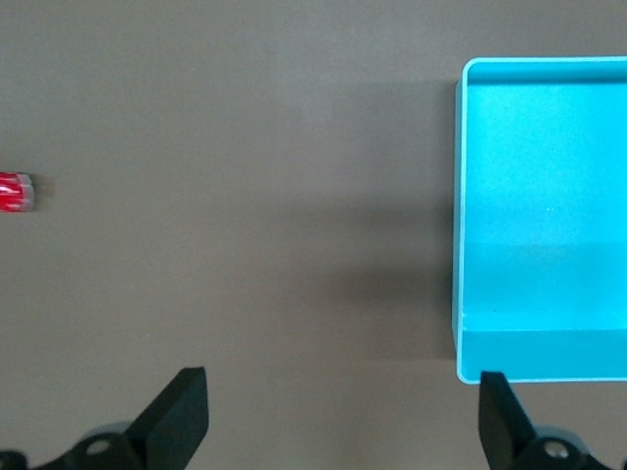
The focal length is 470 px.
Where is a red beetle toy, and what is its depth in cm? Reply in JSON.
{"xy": [11, 187], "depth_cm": 51.4}
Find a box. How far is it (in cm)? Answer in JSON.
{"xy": [586, 157], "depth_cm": 52.2}
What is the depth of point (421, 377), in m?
0.575
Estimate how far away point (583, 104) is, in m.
0.511
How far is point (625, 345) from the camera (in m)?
0.525
